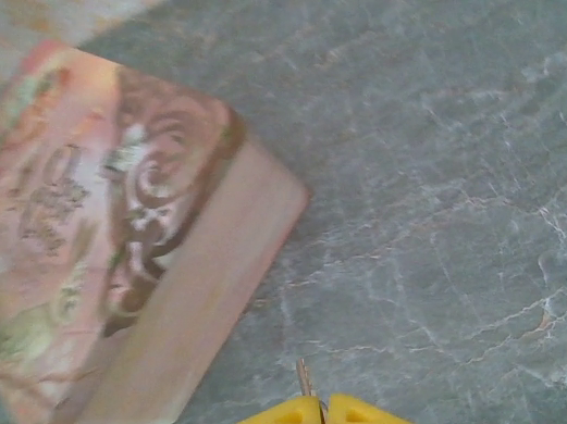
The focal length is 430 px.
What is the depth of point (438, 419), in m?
0.193
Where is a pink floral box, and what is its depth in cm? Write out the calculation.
Location: (134, 216)
Opposite edges: (2, 399), (188, 89)
Apparent size = sqrt((188 - 2)^2 + (399 - 89)^2) = 362 px
Real size ≈ 17.5 cm
Depth = focal length * real size / apparent size = 430 * 17.5 / 362 = 20.8 cm
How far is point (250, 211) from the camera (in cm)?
22.5
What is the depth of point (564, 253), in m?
0.191
